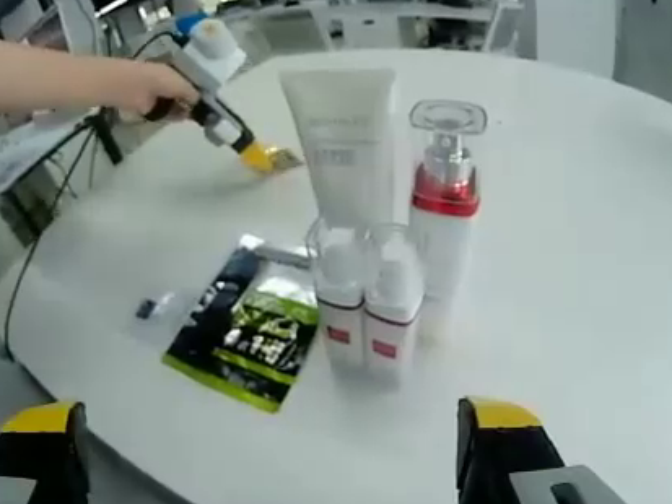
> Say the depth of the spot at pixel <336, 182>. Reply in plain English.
The depth of the spot at pixel <336, 182> is 0.192 meters.
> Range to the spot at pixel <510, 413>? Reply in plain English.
The distance between the lens and the spot at pixel <510, 413> is 0.092 meters.
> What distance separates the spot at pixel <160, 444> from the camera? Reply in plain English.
The camera sees the spot at pixel <160, 444> at a depth of 0.204 meters.
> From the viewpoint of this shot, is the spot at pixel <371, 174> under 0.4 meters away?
Yep.
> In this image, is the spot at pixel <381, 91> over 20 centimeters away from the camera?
Nope.
